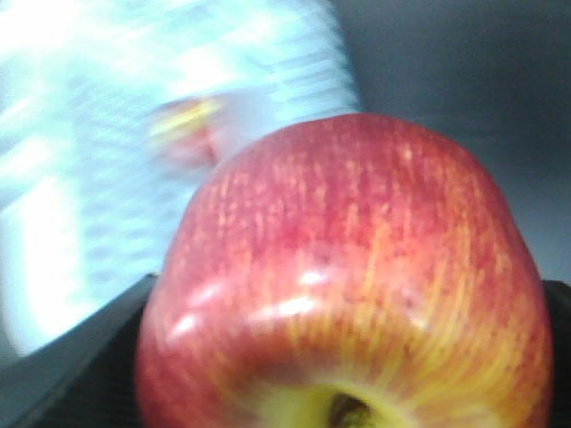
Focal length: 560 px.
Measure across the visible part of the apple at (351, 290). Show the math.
True size ~ 6.9 cm
Opposite edges: (155, 290), (542, 290)
Size in the image = 542 - 155 = 387 px
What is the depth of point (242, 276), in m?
0.090
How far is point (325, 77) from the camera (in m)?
0.395
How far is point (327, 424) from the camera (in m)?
0.104
